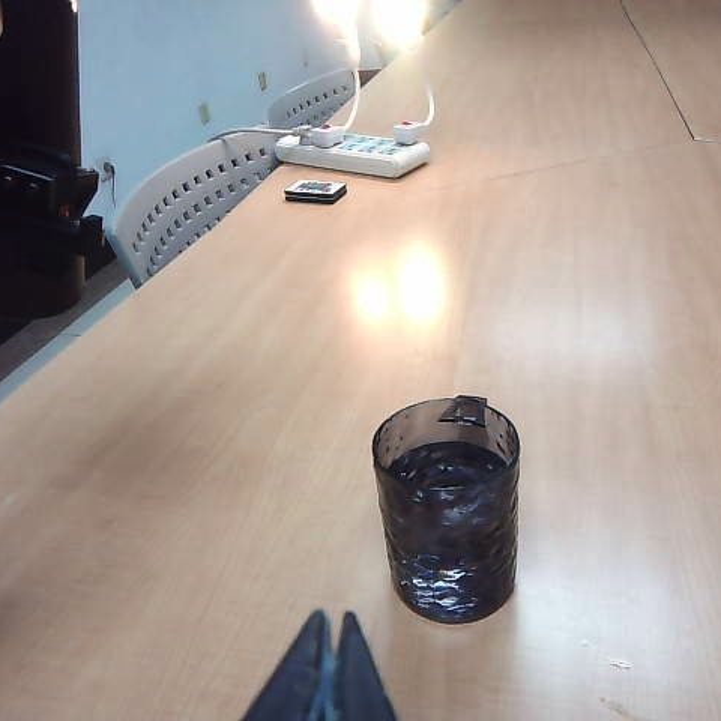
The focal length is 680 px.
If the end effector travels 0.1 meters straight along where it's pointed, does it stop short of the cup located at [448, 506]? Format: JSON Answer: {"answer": true}
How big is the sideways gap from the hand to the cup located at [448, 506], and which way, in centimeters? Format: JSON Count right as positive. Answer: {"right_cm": 3.3}
